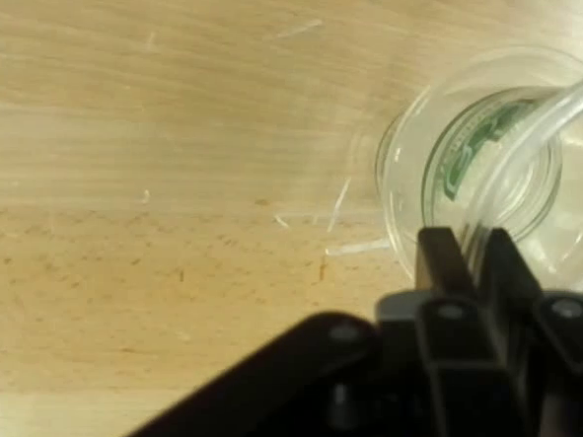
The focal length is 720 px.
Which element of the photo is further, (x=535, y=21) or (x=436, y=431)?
(x=535, y=21)

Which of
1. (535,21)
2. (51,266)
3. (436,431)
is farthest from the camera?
(535,21)

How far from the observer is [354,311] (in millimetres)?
362

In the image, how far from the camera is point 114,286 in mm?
336

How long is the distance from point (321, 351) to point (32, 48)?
0.246 m

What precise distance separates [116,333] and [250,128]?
0.371 feet

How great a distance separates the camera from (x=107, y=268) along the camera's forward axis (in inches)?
13.16

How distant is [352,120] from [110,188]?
0.114 meters

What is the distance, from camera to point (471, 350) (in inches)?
4.34

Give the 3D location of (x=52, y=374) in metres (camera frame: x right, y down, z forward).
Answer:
(-0.109, 0.072, 0.339)

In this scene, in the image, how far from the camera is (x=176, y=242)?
0.338 meters

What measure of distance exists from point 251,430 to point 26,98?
25.6 centimetres

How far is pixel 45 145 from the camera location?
0.320m

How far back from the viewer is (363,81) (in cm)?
34.0

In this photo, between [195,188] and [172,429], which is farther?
[195,188]

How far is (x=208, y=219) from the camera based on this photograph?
1.110 ft

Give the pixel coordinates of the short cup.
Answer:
(475,138)

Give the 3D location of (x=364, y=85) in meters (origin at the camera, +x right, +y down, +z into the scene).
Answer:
(0.034, -0.062, 0.340)
